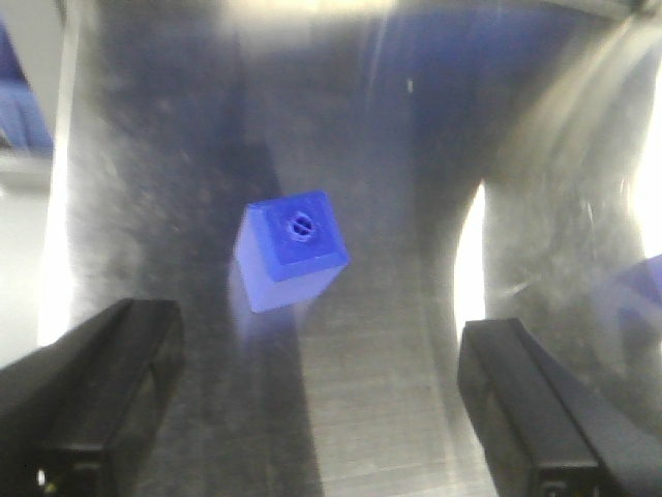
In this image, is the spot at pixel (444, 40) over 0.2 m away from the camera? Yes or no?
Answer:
Yes.
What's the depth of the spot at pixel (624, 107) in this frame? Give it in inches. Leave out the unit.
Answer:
19.2
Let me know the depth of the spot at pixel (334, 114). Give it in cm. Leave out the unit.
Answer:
39.1
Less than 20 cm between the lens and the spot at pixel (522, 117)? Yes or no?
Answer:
No.
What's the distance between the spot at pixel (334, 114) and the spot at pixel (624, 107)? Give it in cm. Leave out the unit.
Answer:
29.5
